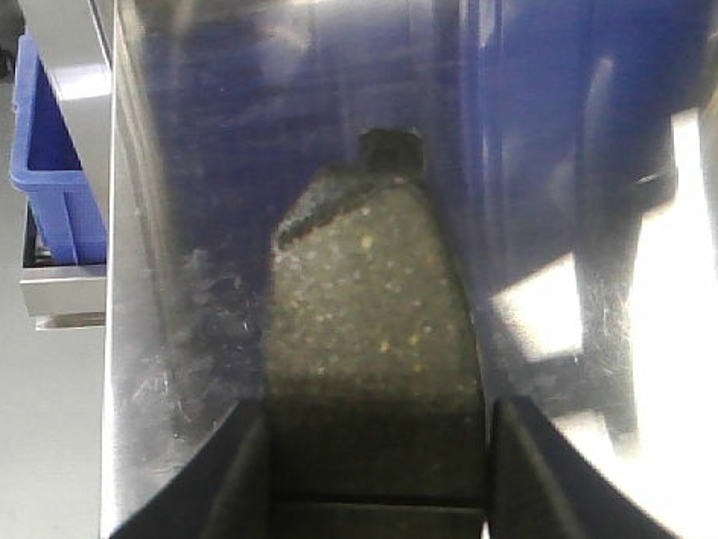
Input: Taking depth into account, what's the distance between the spot at (43,454) and the spot at (200,159)? Spell it out.
Output: thirty-six inches
Input: Camera-to-spot at (230,248) range? Spell it out.
Output: fifteen inches
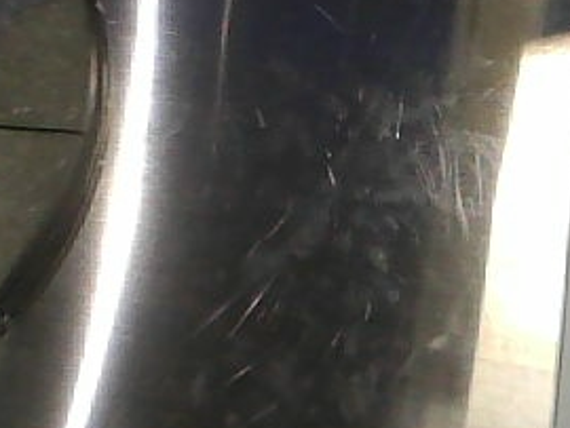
Input: Taking depth into account, what's the distance between the spot at (473,310) and the spot at (20,169)? Spell it out.
Output: five inches
Input: Camera-to-spot at (214,188) range? Spell it out.
Output: twelve inches
